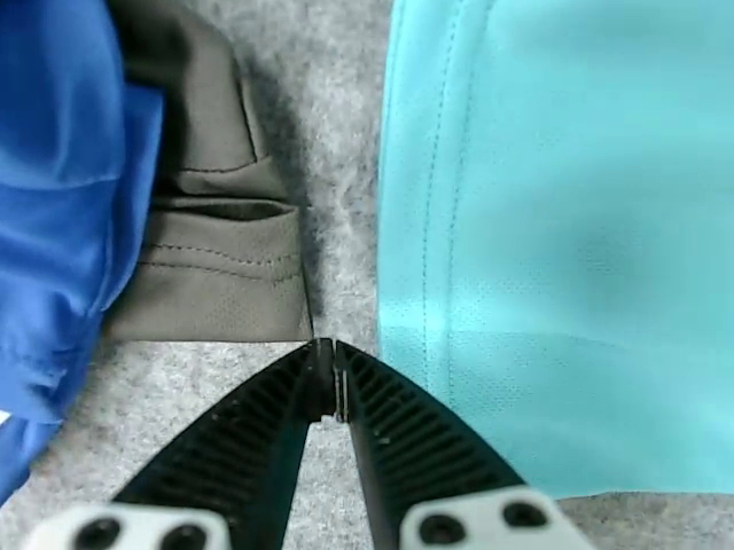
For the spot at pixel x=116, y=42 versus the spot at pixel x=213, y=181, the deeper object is the spot at pixel x=213, y=181.
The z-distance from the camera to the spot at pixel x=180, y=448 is 91 millimeters.
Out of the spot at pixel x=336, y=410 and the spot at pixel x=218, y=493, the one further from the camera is the spot at pixel x=336, y=410.
